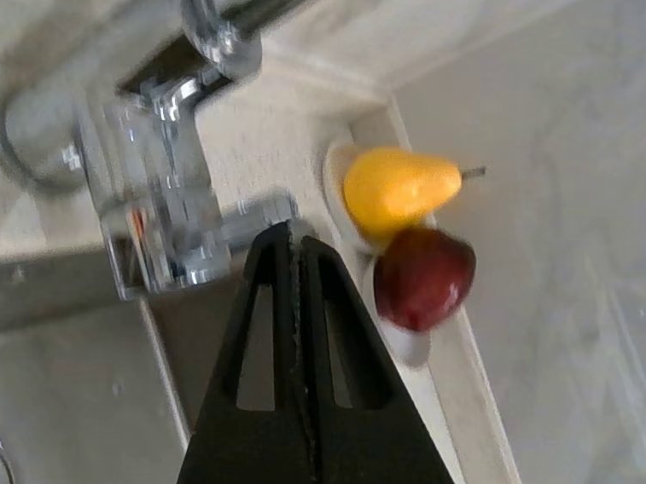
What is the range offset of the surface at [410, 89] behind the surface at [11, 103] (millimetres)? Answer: About 323 mm.
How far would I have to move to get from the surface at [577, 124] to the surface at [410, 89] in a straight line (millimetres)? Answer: Estimated: 145 mm.
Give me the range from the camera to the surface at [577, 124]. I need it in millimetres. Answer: I'd estimate 504 mm.
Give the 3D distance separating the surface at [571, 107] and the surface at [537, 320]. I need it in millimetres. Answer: Straight line: 184 mm.
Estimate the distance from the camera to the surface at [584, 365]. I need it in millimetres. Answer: About 508 mm.
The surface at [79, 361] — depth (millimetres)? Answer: Around 480 mm.
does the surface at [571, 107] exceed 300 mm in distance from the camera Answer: Yes
